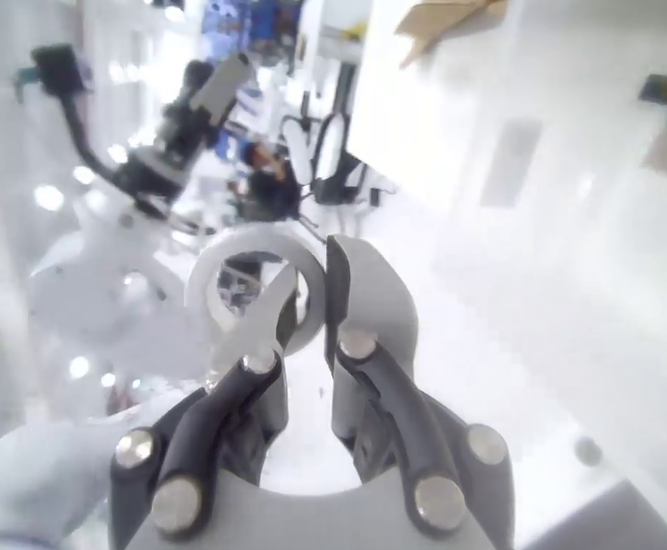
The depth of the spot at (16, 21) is three hundred forty-six centimetres.
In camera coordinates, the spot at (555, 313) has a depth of twenty-eight centimetres.
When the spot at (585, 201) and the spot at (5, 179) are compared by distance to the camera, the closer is the spot at (585, 201).
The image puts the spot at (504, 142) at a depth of twenty-three centimetres.
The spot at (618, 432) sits twenty-two centimetres from the camera.
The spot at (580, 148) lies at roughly twenty-six centimetres from the camera.
